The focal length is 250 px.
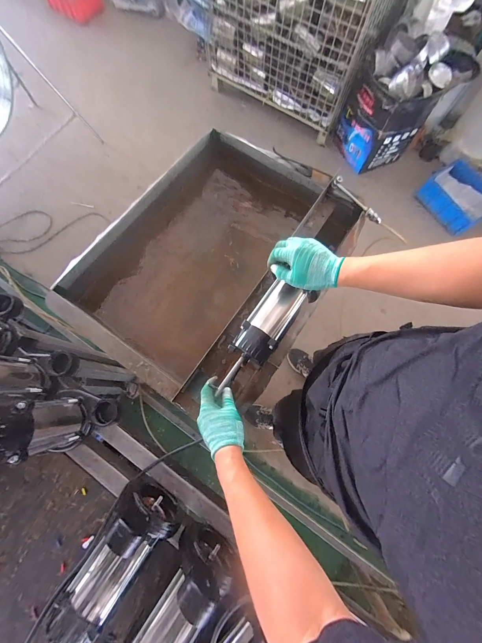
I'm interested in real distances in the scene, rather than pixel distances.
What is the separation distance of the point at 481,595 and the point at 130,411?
1.289m

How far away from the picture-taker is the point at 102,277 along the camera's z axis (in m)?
0.769

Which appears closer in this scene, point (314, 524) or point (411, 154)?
point (314, 524)

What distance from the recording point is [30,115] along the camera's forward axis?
1663 mm

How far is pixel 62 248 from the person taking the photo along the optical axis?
5.001 feet

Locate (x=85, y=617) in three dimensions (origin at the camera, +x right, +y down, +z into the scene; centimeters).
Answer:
(-24.3, 46.1, 39.7)

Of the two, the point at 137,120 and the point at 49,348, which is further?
the point at 137,120

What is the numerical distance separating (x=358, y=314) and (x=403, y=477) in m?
1.268

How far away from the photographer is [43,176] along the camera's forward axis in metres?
1.676

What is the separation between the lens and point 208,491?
0.550m

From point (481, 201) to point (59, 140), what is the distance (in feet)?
9.274

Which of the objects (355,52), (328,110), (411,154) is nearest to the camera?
(355,52)

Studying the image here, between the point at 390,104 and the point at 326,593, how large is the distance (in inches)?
71.67

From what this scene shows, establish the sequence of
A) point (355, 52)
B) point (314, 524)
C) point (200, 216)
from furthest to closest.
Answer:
point (355, 52) → point (314, 524) → point (200, 216)

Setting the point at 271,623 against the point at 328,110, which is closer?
the point at 271,623

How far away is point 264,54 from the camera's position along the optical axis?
56.79 inches

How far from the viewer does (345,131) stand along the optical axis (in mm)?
1572

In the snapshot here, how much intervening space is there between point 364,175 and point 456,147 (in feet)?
1.811

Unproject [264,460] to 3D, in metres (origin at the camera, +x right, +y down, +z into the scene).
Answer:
(0.115, 0.681, 1.244)

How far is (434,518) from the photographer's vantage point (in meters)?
0.177

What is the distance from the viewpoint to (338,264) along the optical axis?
460mm

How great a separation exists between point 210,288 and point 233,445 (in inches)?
20.28

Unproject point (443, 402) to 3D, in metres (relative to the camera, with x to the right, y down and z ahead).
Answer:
(0.191, 0.077, 0.239)
